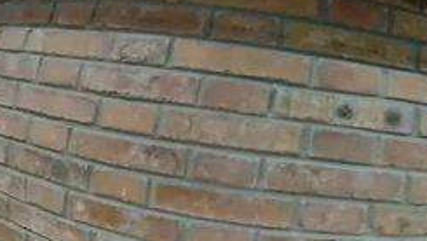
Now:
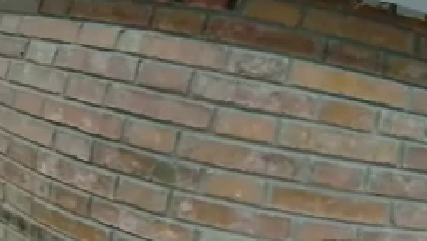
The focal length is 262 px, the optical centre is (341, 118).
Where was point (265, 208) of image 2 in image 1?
[152, 208]
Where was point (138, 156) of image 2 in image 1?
[40, 155]
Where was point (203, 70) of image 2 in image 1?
[89, 61]
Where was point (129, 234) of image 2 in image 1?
[39, 236]
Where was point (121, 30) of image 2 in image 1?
[28, 30]
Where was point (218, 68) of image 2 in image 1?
[103, 57]
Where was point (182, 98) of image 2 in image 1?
[72, 92]
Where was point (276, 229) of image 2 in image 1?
[165, 232]
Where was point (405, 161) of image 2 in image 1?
[310, 149]
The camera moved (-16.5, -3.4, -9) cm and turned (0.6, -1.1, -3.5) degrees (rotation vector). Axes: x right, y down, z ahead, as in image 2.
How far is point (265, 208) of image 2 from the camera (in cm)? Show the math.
Match in image 1: (152, 208)
Lens distortion: too large to triangulate
Depth by eye ≈ 44.6 cm
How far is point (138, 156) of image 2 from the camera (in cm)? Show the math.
Match in image 1: (40, 155)
Lens distortion: too large to triangulate
Depth by eye ≈ 41.3 cm
